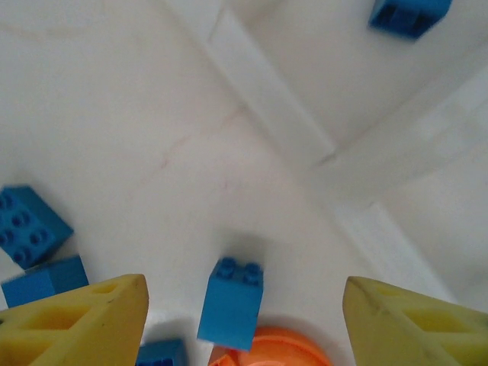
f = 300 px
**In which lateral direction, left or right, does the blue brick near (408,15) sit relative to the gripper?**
right

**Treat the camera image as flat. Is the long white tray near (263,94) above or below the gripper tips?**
above

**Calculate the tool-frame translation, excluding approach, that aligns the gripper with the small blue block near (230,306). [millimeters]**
9 millimetres to the left and 66 millimetres down

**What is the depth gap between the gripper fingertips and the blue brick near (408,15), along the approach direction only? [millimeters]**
123 millimetres

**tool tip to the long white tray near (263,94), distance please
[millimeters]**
101 millimetres

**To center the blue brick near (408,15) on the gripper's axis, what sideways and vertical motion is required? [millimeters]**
90 millimetres to the right and 81 millimetres up

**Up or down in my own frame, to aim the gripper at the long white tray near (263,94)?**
up

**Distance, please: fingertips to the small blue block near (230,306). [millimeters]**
83 millimetres

